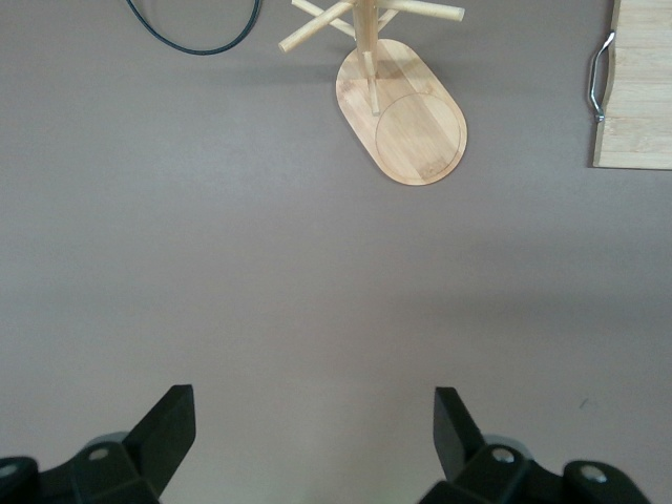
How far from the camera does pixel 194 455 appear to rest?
688 mm

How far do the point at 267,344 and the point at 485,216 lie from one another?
0.389 meters

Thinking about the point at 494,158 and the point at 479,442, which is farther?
the point at 494,158

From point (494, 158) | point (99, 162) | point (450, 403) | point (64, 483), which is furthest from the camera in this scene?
point (99, 162)

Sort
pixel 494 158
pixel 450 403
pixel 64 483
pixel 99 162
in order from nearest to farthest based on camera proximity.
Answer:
pixel 64 483, pixel 450 403, pixel 494 158, pixel 99 162

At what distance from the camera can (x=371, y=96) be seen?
0.539 metres

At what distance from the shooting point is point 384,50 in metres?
0.563

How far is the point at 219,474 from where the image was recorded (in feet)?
2.263

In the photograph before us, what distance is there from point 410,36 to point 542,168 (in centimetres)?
26.5

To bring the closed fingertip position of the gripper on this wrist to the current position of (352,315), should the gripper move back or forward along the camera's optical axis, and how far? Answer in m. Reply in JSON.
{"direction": "forward", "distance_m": 0.467}

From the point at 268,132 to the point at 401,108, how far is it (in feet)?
0.646

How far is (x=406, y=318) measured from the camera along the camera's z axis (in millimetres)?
625

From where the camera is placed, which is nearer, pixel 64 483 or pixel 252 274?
pixel 64 483

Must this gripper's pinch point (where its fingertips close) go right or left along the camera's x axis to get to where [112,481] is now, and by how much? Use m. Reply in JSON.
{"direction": "left", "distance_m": 0.044}

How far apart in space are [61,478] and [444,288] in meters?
0.560

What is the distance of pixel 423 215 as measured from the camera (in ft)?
1.974

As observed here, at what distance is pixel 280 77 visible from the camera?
0.589 meters

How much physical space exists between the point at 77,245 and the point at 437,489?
28.31 inches

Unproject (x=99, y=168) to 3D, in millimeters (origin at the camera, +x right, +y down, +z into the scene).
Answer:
(-374, -137, 628)

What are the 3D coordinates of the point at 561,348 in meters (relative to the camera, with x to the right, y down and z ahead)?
(0.337, 0.139, 0.614)

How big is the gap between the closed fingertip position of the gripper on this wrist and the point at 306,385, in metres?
0.513

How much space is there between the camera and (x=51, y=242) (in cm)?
65.1

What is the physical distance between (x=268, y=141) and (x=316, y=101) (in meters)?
0.091

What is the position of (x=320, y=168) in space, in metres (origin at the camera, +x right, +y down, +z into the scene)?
(-0.028, -0.130, 0.603)

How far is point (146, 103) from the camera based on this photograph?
0.609 meters

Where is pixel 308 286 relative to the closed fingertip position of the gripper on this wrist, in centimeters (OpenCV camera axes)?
(-3.8, -1.6, 46.6)

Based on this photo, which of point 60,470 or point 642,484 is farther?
point 642,484
